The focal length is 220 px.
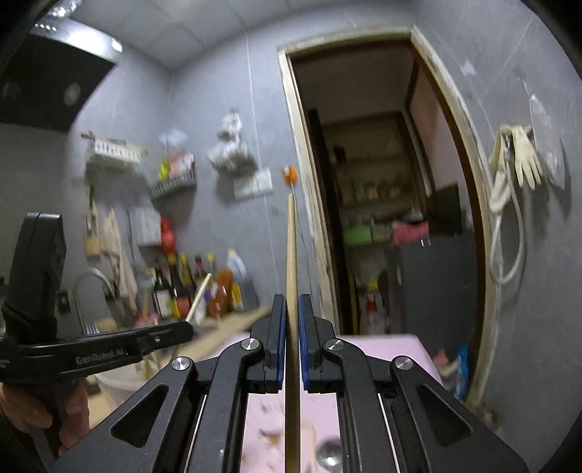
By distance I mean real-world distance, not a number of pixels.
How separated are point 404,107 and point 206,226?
2.00m

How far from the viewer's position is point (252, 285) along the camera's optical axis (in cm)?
84.8

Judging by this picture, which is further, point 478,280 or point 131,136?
point 131,136

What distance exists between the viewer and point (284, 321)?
100 mm

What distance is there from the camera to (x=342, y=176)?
79.42 inches

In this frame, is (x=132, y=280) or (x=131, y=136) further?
(x=131, y=136)

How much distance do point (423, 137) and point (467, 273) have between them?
116.7 centimetres

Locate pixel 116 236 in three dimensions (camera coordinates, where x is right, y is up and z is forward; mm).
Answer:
(-697, 26, 711)

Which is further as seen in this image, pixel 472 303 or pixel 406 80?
pixel 406 80

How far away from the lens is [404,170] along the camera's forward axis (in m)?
1.82

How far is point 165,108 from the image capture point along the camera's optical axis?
3.397 feet

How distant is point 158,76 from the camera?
0.94 metres

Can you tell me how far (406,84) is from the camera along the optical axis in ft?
4.31

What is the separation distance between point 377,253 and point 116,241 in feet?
6.36

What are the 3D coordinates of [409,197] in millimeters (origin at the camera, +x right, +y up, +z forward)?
(1103, 423, 1815)

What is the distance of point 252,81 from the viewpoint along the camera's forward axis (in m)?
0.87

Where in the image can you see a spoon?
(327,455)

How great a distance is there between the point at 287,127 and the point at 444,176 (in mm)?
1188
